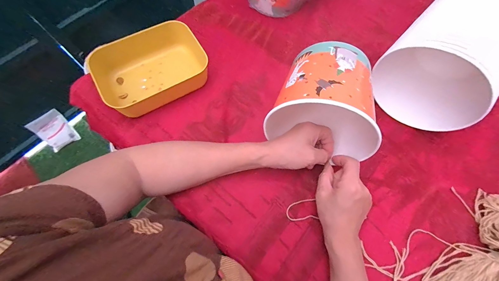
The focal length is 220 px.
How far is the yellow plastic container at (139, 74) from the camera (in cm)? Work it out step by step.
Opposite edges: (97, 91), (199, 43)
Real size ≈ 21.4 cm
Size in the image = √((199 - 97)² + (91 - 43)²) = 113 px
Distance = focal length · real size / size in the image = 220 · 21.4 / 113 = 41.7 cm
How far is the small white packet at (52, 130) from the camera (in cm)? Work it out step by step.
Opposite edges: (24, 126), (80, 138)
Real size ≈ 31.4 cm
Size in the image = √((80 - 24)² + (138 - 126)²) = 57 px
Distance = focal length · real size / size in the image = 220 · 31.4 / 57 = 121.2 cm
